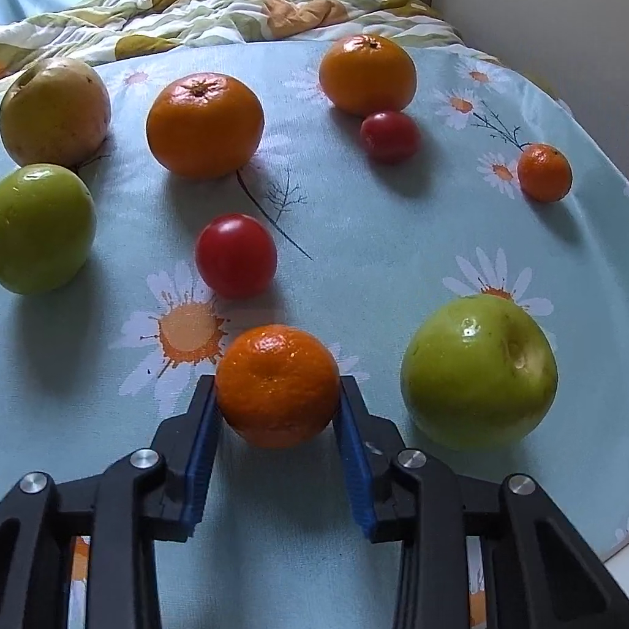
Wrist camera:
If the photo were rotated 180 degrees, which side of the small mandarin at 278,384 would the tiny mandarin at 544,173 be on, left or right?
Left.
Which way should the wrist shift in the image, left or right, to go from hovering above the small mandarin at 278,384 to hovering above the tiny mandarin at 544,173?
Right.
Suppose a sound pulse were emitted from the camera. Which would it hit later, the small mandarin at 278,384 or the tiny mandarin at 544,173?
The tiny mandarin.
If pixel size alone were used to judge real size, would that method overestimate or underestimate the tiny mandarin at 544,173 relative to the small mandarin at 278,384?
Underestimate.
